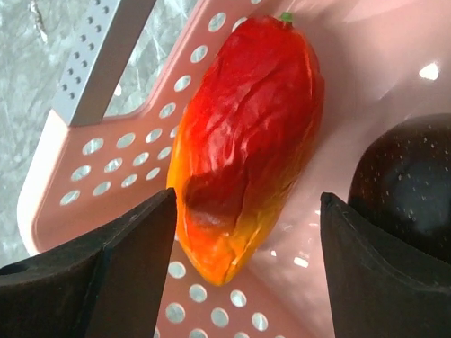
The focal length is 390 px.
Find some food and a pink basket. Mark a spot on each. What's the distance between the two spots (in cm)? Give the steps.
Food: pixel (247, 131), depth: about 13.8 cm
Pink basket: pixel (406, 4), depth: about 14.9 cm
Gap across the image: about 7.8 cm
Depth gap = 14.9 - 13.8 = 1.1 cm
Straight-line distance = sqrt(gap across the image^2 + depth gap^2) = sqrt(7.8^2 + 1.1^2) = 7.9 cm
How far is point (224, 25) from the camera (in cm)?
15.2
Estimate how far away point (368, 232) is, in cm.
10.0
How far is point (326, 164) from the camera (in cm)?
17.8
